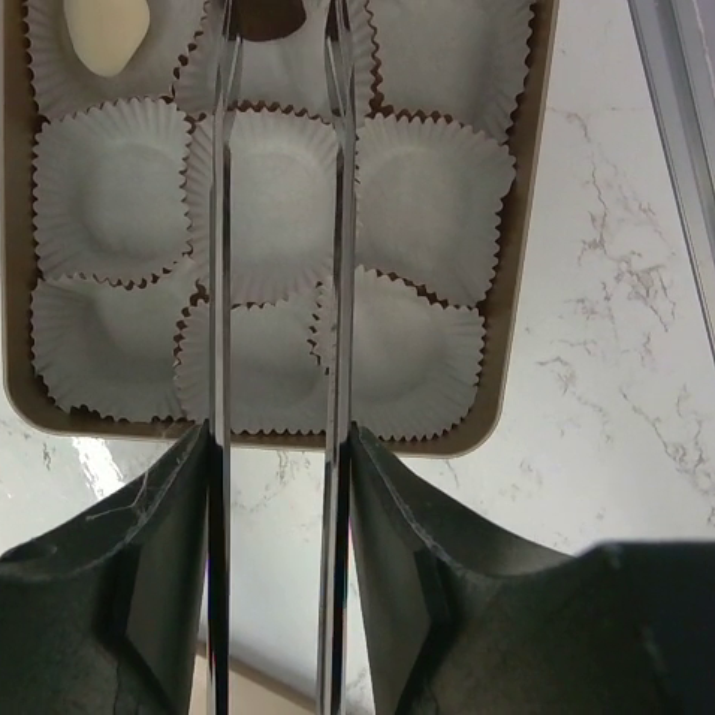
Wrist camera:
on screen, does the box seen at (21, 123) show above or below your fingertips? above
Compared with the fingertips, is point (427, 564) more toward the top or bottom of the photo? bottom
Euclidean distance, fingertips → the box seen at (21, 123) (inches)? 6.1
